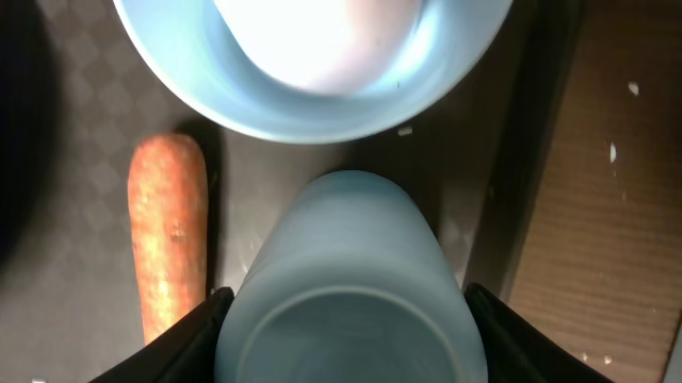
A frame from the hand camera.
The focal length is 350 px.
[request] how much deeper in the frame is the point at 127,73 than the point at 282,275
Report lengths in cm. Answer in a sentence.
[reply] The camera's distance to the point at 127,73 is greater than its distance to the point at 282,275 by 8.2 cm.
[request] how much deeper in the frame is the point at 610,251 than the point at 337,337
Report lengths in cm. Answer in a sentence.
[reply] The camera's distance to the point at 610,251 is greater than its distance to the point at 337,337 by 8.0 cm.
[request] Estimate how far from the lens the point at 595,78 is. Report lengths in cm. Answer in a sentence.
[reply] The point at 595,78 appears at a camera distance of 14.2 cm.
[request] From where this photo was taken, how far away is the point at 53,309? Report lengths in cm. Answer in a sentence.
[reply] From where the picture was taken, the point at 53,309 is about 16.0 cm away.
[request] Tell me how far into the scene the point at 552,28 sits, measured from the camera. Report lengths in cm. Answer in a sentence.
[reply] The camera sees the point at 552,28 at a depth of 14.1 cm.
